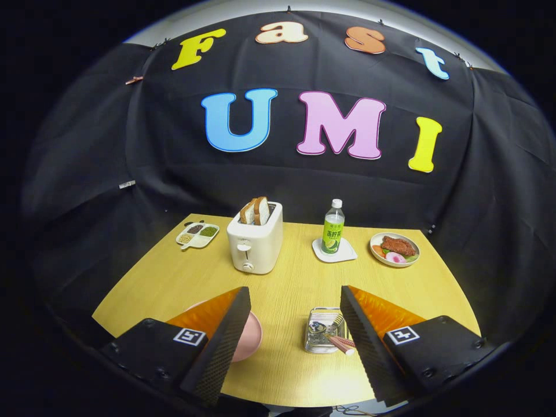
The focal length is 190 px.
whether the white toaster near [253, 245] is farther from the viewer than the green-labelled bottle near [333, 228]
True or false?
false
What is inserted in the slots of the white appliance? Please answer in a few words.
Slices of bread
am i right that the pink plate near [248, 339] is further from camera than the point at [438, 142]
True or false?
false
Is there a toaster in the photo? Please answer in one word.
Yes
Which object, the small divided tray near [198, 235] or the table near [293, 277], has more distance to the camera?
the small divided tray
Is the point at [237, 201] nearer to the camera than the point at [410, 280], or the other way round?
the point at [410, 280]
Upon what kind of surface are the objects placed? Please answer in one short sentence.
The objects are placed on a light wooden table.
